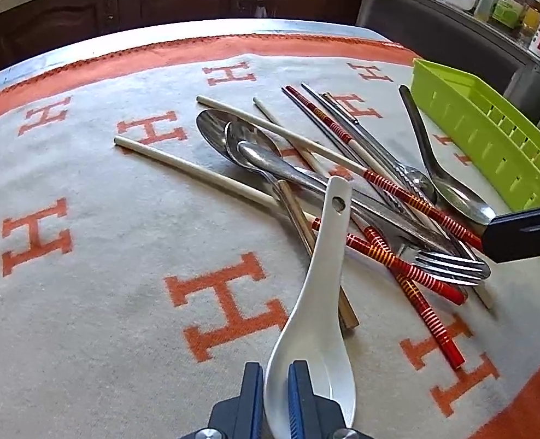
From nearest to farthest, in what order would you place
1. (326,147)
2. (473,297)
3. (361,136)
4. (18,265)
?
(18,265) → (473,297) → (326,147) → (361,136)

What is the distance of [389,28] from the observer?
869mm

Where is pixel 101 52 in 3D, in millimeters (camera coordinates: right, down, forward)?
(-208, -224, 354)

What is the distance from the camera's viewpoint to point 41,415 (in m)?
0.10

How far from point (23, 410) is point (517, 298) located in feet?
0.93

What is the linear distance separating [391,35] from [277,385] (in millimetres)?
1058

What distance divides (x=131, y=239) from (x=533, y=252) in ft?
0.64

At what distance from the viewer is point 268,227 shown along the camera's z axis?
17.9cm

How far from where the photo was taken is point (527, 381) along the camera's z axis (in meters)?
0.13

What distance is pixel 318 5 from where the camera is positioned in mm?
921

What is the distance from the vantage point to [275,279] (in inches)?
6.23

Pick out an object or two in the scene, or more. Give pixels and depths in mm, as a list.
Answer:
- H-patterned cloth (62, 300): 135 mm
- white ceramic spoon (315, 333): 128 mm

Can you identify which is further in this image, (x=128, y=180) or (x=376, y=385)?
(x=128, y=180)

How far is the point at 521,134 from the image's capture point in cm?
29.9

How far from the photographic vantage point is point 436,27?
723mm

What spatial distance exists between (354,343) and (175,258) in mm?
94

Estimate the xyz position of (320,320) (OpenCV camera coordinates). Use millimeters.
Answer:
(21, 40, 130)

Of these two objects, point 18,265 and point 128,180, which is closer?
point 18,265
